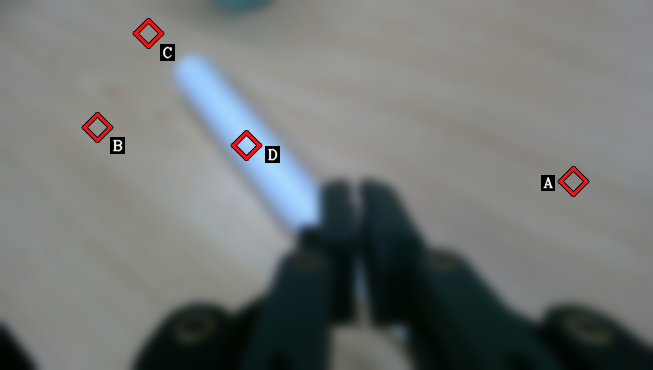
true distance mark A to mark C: 299 millimetres
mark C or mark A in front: mark A
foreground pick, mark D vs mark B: mark D
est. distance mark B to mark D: 119 millimetres
